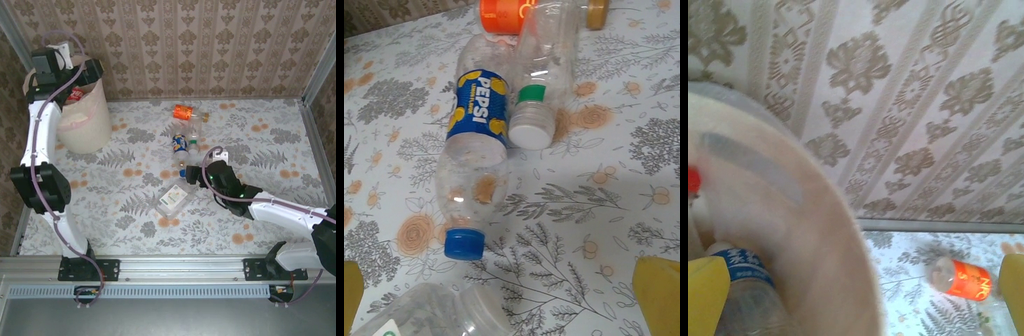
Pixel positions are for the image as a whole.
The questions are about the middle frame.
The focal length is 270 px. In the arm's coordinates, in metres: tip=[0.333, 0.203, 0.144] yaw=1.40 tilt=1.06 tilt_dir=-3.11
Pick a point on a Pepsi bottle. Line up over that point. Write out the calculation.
Pepsi bottle: at (471, 154)
Where the gripper would land: (557, 311)
Gap right in the picture ≈ -0.043 m
Gap up in the picture ≈ 0.105 m
Picture right, in the arm's axes = (cos(yaw), sin(yaw)) = (cos(1.40), sin(1.40)) = (0.170, 0.985)
Picture up, in the arm's axes = (-sin(yaw), cos(yaw)) = (-0.985, 0.170)
Move = gap right · picture right + gap up · picture up = -0.043 · (0.170, 0.985) + 0.105 · (-0.985, 0.170) = (-0.111, -0.025) m
Target = tip + move = (0.333, 0.203) + (-0.111, -0.025) = (0.222, 0.178) m
Length of the move = √((-0.111)² + (-0.025)²) = 0.114 m
Lined up before moving (within 0.02 m)? 0.114 ≥ 0.02, so no
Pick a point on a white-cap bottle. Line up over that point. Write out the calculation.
White-cap bottle: at (538, 92)
Where the gripper would land: (557, 311)
Gap right in the picture ≈ 0.015 m (measured in the arm's xy plane; from this camera angle, the point appears left of the landing spot)
Gap up in the picture ≈ 0.168 m
Picture right, in the arm's axes = (cos(yaw), sin(yaw)) = (cos(1.40), sin(1.40)) = (0.170, 0.985)
Picture up, in the arm's axes = (-sin(yaw), cos(yaw)) = (-0.985, 0.170)
Move = gap right · picture right + gap up · picture up = 0.015 · (0.170, 0.985) + 0.168 · (-0.985, 0.170) = (-0.163, 0.043) m
Target = tip + move = (0.333, 0.203) + (-0.163, 0.043) = (0.170, 0.246) m
Length of the move = √((-0.163)² + 0.043²) = 0.169 m
Lined up before moving (within 0.02 m)? 0.169 ≥ 0.02, so no
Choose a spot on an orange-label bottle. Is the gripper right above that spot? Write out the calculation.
Orange-label bottle: at (506, 11)
Where the gripper would land: (557, 311)
Gap right in the picture ≈ -0.007 m
Gap up in the picture ≈ 0.316 m
Picture right, in the arm's axes = (cos(yaw), sin(yaw)) = (cos(1.40), sin(1.40)) = (0.170, 0.985)
Picture up, in the arm's axes = (-sin(yaw), cos(yaw)) = (-0.985, 0.170)
Move = gap right · picture right + gap up · picture up = -0.007 · (0.170, 0.985) + 0.316 · (-0.985, 0.170) = (-0.312, 0.047) m
Target = tip + move = (0.333, 0.203) + (-0.312, 0.047) = (0.021, 0.250) m
Length of the move = √((-0.312)² + 0.047²) = 0.316 m
Lined up (within 0.02 m)? 0.316 ≥ 0.02, so no
